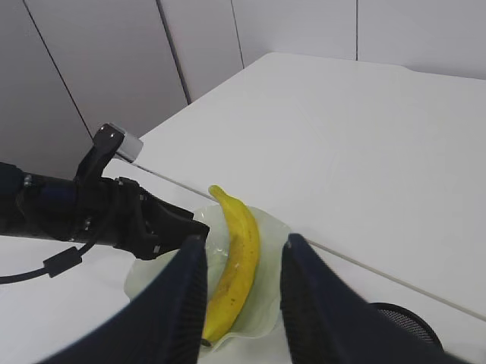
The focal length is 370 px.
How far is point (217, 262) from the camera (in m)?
0.53
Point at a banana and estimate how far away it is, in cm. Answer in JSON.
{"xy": [235, 265], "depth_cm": 47.3}
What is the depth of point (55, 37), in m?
1.25
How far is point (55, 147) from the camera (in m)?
1.33
